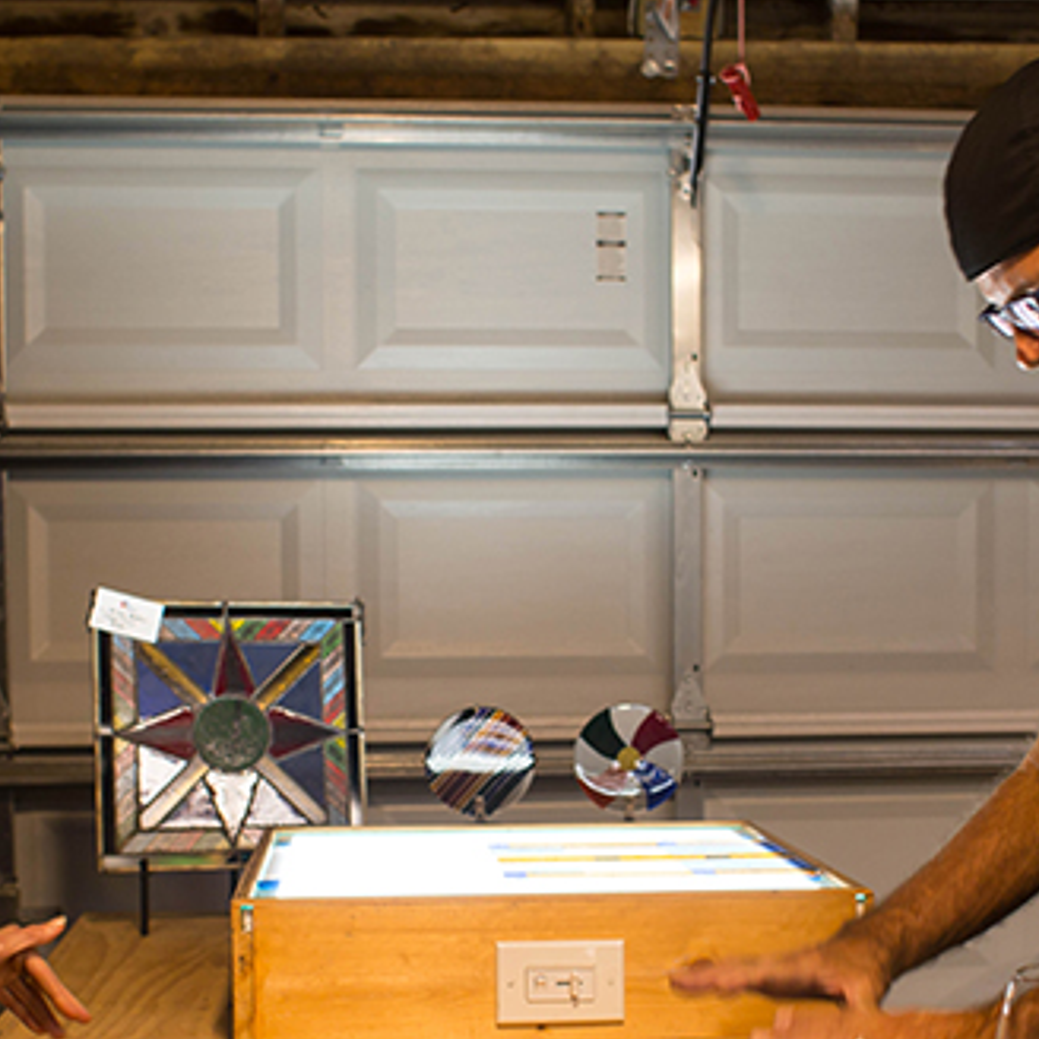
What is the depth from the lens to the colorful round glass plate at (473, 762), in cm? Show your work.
Edge pixels: (480, 705), (480, 820)
Physical size parallel to the image plane ~ 16.5 cm
Apparent size = 820 - 705 = 115 px
Focal length ~ 1700 px
Depth = focal length * physical size / apparent size = 1700 * 16.5 / 115 = 243.9 cm
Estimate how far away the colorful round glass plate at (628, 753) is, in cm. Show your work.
Edge pixels: (628, 702), (628, 818)
Physical size parallel to the image plane ~ 16.6 cm
Apparent size = 818 - 702 = 116 px
Depth = focal length * physical size / apparent size = 1700 * 16.6 / 116 = 243.3 cm
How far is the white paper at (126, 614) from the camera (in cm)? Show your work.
Edge pixels: (91, 606), (161, 624)
Physical size parallel to the image plane ~ 10.0 cm
Apparent size = sqrt((161 - 91)**2 + (624 - 606)**2) = 72 px
Depth = focal length * physical size / apparent size = 1700 * 10.0 / 72 = 236.1 cm
